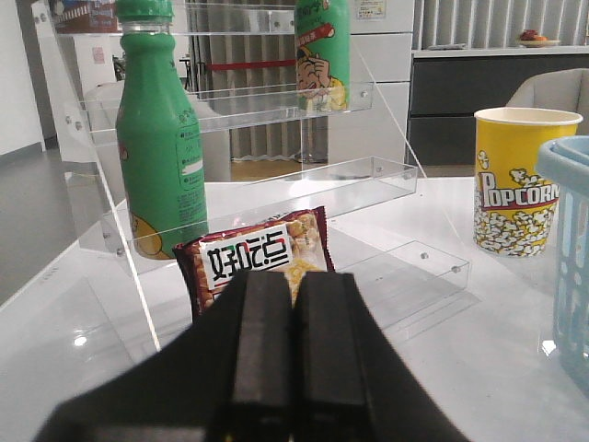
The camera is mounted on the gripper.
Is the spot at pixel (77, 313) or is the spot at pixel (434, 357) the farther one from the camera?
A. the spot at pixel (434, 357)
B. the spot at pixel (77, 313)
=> B
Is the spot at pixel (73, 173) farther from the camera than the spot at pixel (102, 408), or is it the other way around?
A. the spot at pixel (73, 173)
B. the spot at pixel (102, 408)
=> A
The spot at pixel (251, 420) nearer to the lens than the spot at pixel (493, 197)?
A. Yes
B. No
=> A
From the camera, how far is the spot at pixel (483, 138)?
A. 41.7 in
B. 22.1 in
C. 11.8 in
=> B
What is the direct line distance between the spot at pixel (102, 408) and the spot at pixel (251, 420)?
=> 0.9 in
